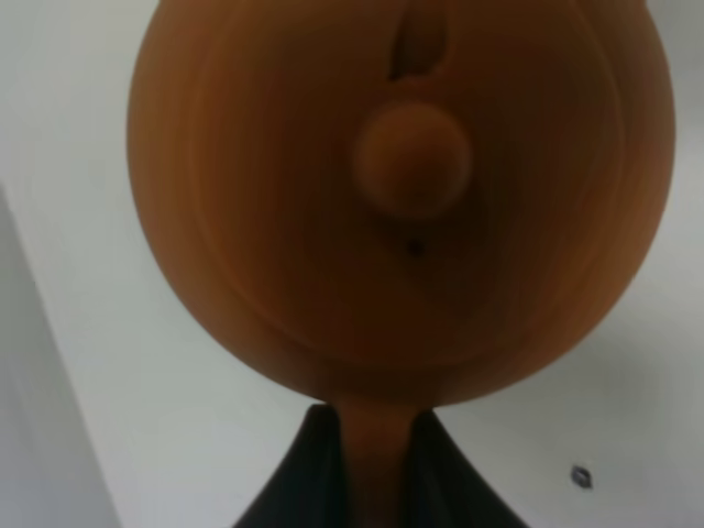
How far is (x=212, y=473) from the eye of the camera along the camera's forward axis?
0.347 m

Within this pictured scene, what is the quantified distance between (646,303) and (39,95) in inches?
12.16

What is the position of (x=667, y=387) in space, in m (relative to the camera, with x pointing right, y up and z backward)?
(0.088, -0.036, -0.189)

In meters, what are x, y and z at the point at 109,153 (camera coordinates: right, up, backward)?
(-0.117, 0.052, -0.327)

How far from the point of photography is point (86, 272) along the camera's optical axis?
371 mm

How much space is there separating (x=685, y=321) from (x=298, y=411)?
165 mm

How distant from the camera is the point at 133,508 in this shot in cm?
41.6

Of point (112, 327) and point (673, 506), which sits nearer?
point (673, 506)

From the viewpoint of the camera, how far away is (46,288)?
40.8 cm

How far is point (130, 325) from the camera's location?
1.174 ft

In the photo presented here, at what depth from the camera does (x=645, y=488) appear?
202 millimetres

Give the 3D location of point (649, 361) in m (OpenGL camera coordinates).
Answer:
(0.084, -0.028, -0.190)

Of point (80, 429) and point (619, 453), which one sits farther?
point (80, 429)

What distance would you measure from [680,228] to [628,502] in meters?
0.087

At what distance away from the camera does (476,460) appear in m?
0.238

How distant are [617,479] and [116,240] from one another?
25.6 cm

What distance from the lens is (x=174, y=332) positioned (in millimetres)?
334

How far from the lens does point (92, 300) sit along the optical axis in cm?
37.6

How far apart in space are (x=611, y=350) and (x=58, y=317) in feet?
1.077

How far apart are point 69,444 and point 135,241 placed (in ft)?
0.520

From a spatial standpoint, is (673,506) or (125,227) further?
(125,227)
